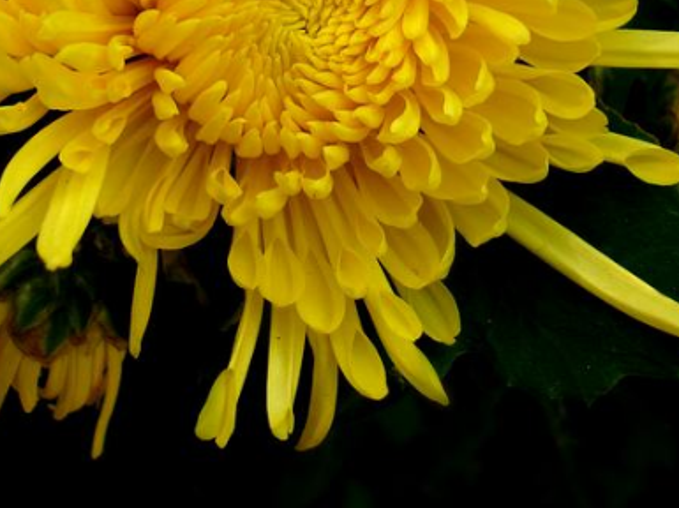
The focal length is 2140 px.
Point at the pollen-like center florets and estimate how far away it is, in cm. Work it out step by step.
Location: (283, 23)
Edge pixels: (138, 16), (427, 30)
Apparent size = √((427 - 138)² + (30 - 16)²) = 289 px
True size ≈ 2.7 cm
Distance = focal length · true size / apparent size = 2140 · 2.7 / 289 = 20.0 cm
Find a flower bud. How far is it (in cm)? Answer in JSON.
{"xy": [29, 343], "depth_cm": 20.2}
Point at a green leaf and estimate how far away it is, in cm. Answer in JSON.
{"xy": [582, 323], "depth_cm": 20.6}
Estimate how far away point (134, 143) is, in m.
0.20
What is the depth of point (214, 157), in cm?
19.8
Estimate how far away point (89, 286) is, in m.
0.20
